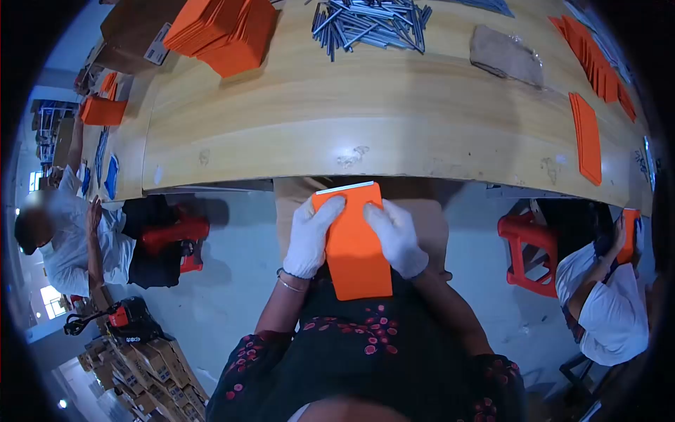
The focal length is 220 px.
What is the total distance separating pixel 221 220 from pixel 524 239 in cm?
165.6

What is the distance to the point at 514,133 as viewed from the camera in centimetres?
25.6

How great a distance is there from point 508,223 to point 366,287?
955 millimetres

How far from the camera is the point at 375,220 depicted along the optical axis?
0.985 feet

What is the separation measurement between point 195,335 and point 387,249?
1.90m

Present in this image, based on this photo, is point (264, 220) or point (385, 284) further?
point (264, 220)

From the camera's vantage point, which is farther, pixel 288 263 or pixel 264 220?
pixel 264 220

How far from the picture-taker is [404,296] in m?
0.34

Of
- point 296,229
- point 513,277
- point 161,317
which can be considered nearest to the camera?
point 296,229

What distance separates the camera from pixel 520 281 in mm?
778

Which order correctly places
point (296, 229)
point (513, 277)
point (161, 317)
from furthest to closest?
1. point (161, 317)
2. point (513, 277)
3. point (296, 229)

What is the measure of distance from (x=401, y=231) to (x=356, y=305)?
14.6cm

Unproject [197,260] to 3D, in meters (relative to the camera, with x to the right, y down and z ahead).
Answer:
(-0.916, 0.248, 1.199)

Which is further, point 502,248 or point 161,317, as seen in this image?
point 161,317

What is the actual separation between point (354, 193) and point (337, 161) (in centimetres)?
5.7

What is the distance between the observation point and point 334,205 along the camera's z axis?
302mm

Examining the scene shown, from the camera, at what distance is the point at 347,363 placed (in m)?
0.21

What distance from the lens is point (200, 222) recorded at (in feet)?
3.87

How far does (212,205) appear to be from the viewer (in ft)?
3.80

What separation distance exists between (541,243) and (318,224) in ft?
3.52

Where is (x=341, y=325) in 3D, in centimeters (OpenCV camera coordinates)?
(0.5, 14.5, 28.3)

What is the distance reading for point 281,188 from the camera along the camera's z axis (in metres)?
0.50

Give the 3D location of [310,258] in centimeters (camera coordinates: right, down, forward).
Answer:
(-3.9, 5.1, 30.9)
